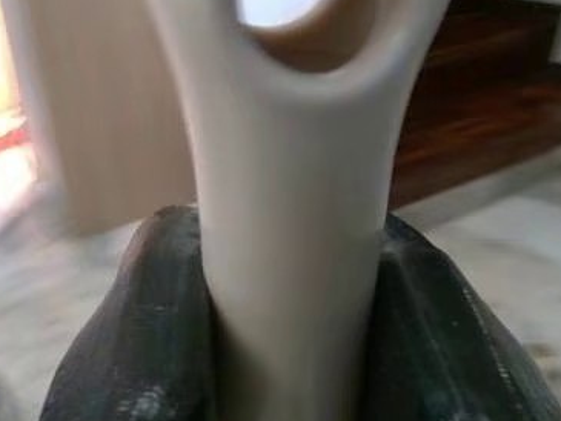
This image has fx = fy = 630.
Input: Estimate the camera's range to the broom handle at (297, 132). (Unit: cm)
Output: 5.8 cm
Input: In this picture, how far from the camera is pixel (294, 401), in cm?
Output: 7.5 cm
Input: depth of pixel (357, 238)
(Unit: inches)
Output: 2.6 in
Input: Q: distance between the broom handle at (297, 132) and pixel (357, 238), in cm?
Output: 1.4 cm
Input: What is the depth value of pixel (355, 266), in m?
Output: 0.067 m
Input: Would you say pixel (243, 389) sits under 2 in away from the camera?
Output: no
